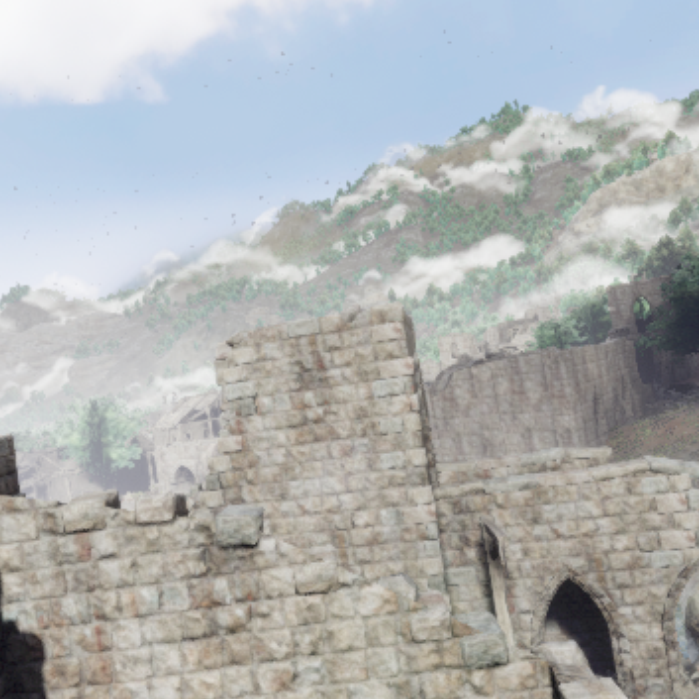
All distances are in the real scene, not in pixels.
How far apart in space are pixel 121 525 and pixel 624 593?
37.8 feet

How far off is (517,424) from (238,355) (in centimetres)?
3059

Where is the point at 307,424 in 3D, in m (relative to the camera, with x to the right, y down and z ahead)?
(-1.03, 1.83, 14.89)

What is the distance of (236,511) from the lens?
10.2 metres

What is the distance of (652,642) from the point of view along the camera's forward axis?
14.9 metres

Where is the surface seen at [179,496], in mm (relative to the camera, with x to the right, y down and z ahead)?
(-2850, 2465, 10302)

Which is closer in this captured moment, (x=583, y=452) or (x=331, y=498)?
(x=331, y=498)

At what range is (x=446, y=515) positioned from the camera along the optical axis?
51.0 ft

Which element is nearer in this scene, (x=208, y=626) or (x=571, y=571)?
(x=208, y=626)

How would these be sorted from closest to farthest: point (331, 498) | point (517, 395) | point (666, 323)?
point (331, 498) < point (517, 395) < point (666, 323)

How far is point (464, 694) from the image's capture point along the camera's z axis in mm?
9883

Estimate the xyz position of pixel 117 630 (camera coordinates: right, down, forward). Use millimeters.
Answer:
(-3714, 4512, 9812)

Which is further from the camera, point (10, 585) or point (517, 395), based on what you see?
point (517, 395)

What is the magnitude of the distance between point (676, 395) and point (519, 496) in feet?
162

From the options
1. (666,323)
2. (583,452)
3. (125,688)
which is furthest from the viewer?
(666,323)

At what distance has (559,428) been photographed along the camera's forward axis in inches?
1583

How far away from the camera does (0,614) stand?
9814mm

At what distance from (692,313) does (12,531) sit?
173 feet

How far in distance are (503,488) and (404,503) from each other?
2.54 metres

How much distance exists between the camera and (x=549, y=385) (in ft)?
133

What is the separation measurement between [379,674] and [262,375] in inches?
287

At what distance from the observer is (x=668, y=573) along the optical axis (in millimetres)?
14856

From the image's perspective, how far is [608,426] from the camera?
45483mm
